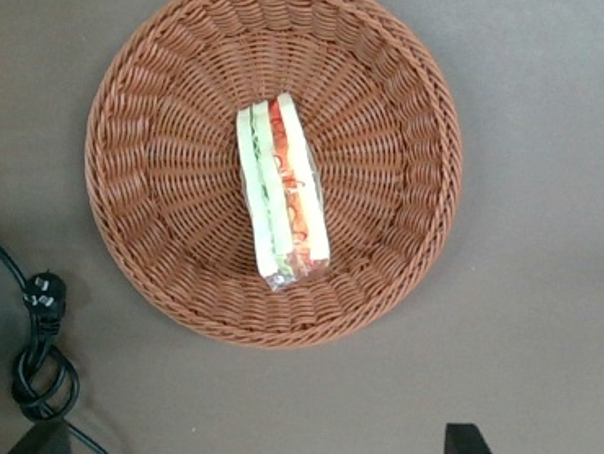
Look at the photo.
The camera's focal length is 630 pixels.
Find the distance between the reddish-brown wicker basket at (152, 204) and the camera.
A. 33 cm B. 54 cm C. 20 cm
B
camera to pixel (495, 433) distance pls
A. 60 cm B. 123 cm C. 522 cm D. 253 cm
A
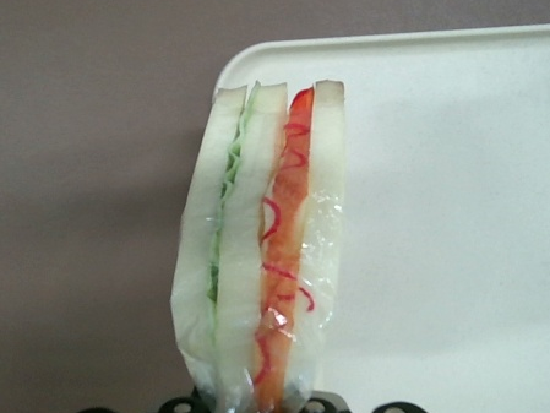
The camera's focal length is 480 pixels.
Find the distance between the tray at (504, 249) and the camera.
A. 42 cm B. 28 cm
B
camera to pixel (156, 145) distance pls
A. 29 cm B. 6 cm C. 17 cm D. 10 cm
A
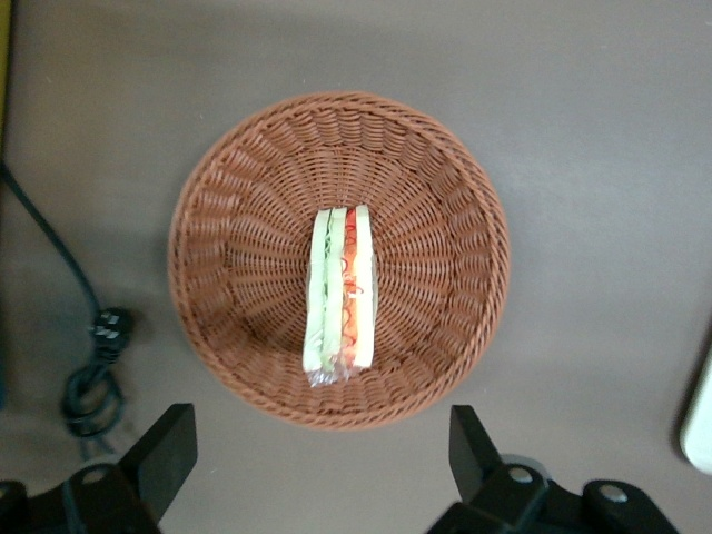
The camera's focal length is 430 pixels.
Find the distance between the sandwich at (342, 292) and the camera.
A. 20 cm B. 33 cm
B
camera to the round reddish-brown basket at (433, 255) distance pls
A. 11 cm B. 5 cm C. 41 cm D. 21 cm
C
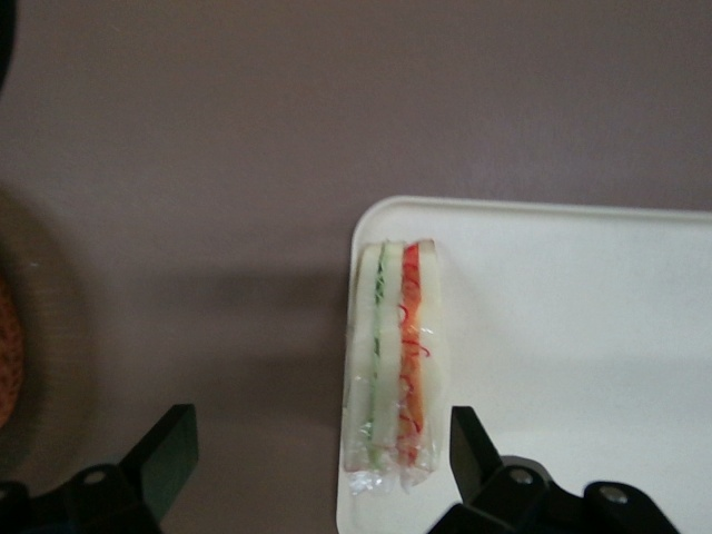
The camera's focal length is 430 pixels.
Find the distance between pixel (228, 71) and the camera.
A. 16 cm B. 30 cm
B
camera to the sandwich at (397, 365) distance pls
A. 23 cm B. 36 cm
A
